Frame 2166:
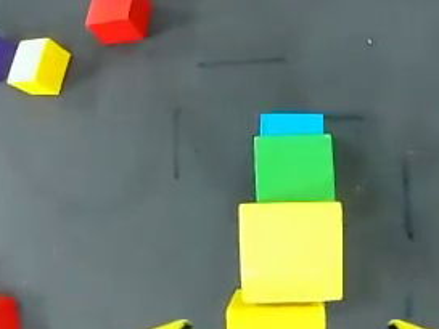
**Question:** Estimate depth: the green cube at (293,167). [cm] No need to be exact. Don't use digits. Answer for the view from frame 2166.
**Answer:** Thirteen centimetres.

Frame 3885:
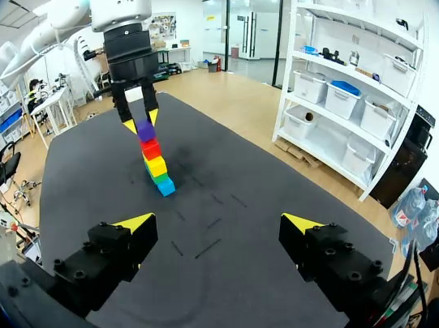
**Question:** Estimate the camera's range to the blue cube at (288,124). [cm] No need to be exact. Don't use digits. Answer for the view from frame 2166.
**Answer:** Sixteen centimetres.

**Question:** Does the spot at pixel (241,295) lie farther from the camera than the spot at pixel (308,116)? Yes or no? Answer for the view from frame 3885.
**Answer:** No.

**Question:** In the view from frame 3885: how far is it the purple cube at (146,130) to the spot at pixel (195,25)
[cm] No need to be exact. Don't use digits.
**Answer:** Five hundred one centimetres.

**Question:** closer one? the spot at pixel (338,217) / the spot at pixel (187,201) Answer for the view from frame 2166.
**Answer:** The spot at pixel (338,217).

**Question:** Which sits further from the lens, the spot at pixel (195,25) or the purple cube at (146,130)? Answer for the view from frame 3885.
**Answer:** The spot at pixel (195,25).

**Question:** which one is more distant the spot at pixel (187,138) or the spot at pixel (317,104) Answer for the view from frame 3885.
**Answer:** The spot at pixel (317,104).

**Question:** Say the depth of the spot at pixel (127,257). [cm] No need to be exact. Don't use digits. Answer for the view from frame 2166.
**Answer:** Nineteen centimetres.

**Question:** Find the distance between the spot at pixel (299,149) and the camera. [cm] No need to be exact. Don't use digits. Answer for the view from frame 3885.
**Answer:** One hundred fifty-seven centimetres.

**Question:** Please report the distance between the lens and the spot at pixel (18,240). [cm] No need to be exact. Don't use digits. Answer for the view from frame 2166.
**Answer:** Twenty-one centimetres.

